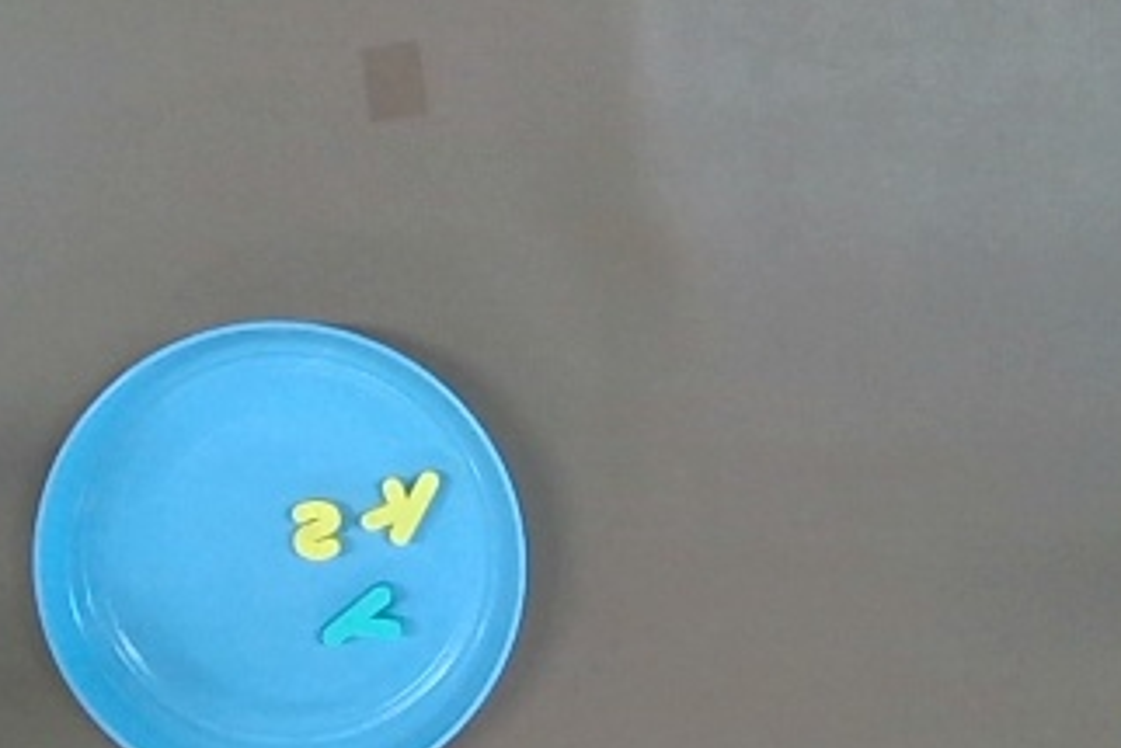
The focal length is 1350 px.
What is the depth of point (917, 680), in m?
0.575
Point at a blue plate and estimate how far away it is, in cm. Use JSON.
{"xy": [276, 610], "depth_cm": 56.2}
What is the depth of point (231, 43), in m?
0.546
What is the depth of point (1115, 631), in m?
0.575
